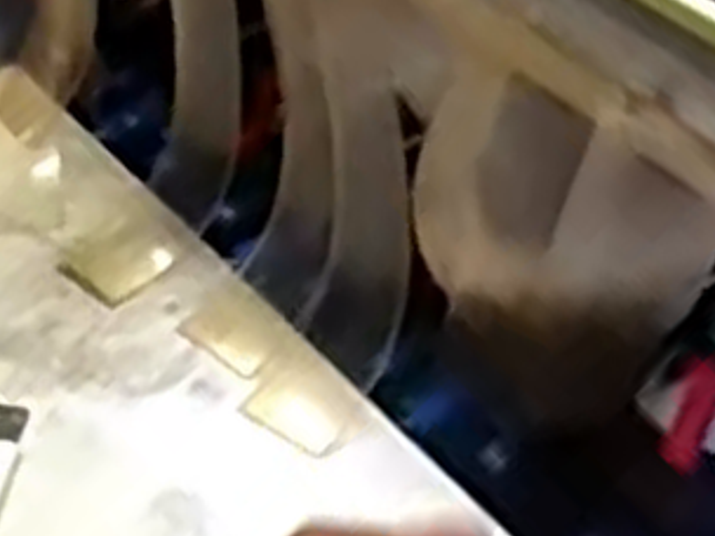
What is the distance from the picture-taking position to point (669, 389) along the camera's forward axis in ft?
2.130

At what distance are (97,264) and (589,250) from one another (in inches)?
11.11

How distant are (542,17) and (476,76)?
0.124 ft

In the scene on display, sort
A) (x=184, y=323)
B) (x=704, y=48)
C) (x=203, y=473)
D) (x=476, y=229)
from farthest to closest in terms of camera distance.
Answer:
(x=184, y=323) > (x=203, y=473) > (x=476, y=229) > (x=704, y=48)

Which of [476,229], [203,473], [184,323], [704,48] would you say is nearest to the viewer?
[704,48]

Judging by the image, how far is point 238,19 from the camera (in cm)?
75.9

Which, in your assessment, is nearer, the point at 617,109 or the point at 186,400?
the point at 617,109

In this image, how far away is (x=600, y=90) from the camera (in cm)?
54.4

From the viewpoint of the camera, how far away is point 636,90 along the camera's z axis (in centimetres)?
52.9

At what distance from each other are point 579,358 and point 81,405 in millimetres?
208

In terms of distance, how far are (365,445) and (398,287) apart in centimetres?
6.8

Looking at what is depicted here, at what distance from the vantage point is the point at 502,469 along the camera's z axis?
0.758 meters

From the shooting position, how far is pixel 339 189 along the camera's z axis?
2.397 ft

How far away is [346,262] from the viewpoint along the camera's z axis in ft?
2.434

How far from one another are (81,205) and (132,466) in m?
0.175

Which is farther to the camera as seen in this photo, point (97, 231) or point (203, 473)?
point (97, 231)

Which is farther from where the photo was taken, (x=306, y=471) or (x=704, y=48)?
(x=306, y=471)

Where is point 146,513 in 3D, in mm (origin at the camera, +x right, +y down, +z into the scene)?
(-82, 96, 675)

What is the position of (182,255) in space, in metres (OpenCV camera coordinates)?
(-0.081, -0.006, 0.802)

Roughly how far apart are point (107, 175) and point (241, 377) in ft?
0.532

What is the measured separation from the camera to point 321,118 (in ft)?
2.396

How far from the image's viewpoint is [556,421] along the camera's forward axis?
74.3 centimetres

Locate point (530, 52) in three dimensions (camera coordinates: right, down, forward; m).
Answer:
(0.054, -0.068, 0.563)
